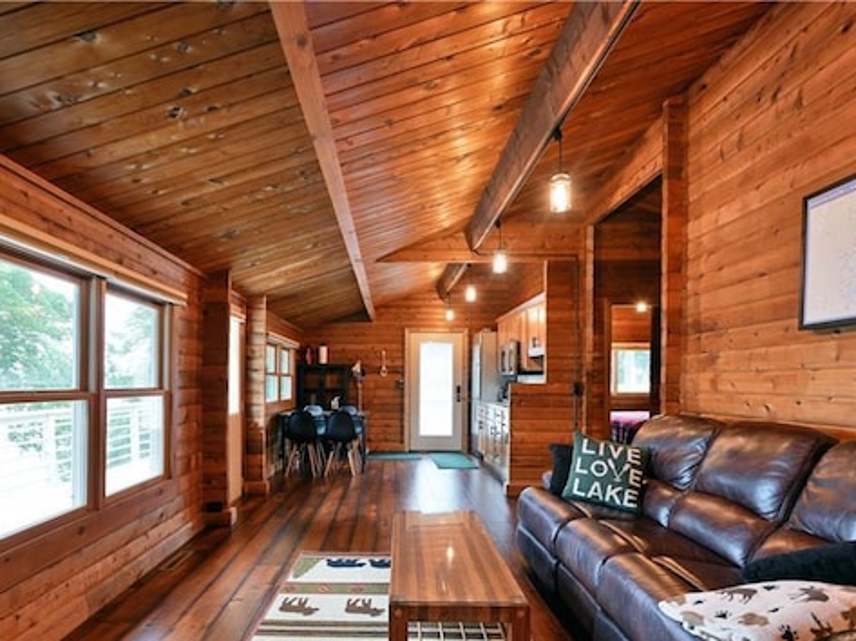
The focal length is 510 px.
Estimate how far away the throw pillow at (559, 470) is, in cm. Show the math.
Opposite edges: (561, 443), (559, 495)
Actual size ≈ 33.4 cm
Size in the image = √((561 - 559)² + (495 - 443)²) = 52 px
Depth = focal length · actual size / size in the image = 510 · 33.4 / 52 = 327.6 cm
